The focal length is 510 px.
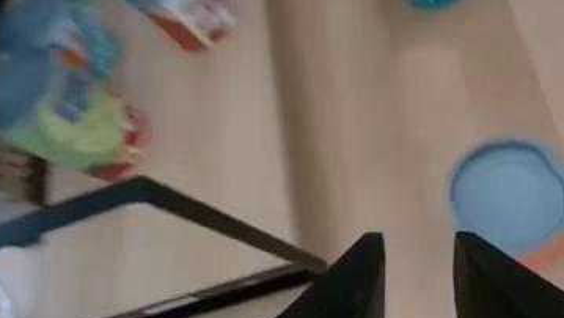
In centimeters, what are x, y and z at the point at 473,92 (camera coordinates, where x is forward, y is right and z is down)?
(34.0, 13.4, -4.7)

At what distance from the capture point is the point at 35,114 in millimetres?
330

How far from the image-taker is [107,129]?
37.0cm

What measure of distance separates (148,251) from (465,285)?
0.30m

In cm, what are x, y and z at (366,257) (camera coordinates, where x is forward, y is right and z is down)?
(8.9, 1.5, 1.7)

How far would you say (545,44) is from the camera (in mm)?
329

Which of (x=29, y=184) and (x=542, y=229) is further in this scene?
(x=29, y=184)

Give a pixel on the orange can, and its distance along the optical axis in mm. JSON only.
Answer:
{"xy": [509, 195], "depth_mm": 262}

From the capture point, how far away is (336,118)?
0.38m

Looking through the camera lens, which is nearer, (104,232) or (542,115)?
(542,115)

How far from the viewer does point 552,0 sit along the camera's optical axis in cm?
34.0

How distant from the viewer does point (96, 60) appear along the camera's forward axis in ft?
1.45

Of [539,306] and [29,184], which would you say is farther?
[29,184]

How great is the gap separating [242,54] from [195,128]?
65mm

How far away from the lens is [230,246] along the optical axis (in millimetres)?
329

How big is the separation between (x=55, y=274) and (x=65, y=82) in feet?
0.45

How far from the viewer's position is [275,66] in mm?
379
